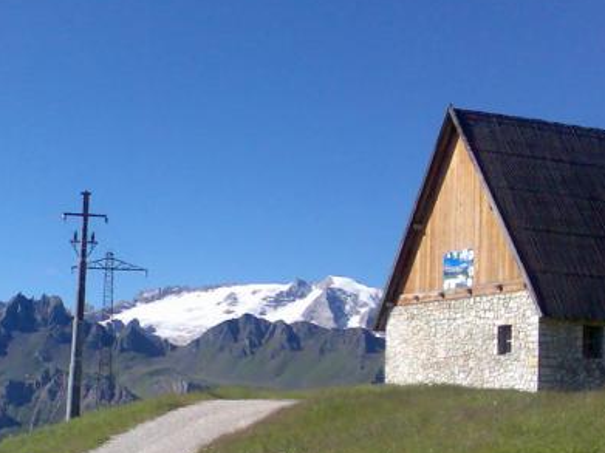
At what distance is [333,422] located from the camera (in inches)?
904

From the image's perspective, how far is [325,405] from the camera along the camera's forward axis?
26115 millimetres

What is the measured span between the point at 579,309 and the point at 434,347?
5.53m

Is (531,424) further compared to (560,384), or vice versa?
(560,384)

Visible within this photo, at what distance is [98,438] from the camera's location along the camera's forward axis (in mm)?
26976

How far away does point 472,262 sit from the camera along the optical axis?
29900mm

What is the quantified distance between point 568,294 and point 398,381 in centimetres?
758

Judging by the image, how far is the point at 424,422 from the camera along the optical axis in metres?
18.7

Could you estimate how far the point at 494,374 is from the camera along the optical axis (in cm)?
2817

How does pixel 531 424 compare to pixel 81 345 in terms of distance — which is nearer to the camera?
pixel 531 424

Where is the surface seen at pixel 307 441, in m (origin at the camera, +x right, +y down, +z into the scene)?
(0.09, 4.04, 18.42)

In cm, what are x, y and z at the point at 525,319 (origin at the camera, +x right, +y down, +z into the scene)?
(613, 257, 2739)

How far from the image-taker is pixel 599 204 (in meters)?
30.9

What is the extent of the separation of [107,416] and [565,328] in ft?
46.2

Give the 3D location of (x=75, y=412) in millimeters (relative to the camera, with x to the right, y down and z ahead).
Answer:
(-8993, 7338, 38483)

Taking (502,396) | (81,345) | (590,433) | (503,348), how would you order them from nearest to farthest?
(590,433) < (502,396) < (503,348) < (81,345)

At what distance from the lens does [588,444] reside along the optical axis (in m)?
12.9

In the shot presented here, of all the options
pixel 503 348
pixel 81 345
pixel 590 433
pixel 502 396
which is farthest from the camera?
pixel 81 345

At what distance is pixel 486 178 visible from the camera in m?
29.6

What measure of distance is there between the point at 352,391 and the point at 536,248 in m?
6.97

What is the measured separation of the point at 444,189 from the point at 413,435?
16.4 meters

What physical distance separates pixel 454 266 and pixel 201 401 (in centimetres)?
1023

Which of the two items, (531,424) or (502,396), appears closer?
(531,424)
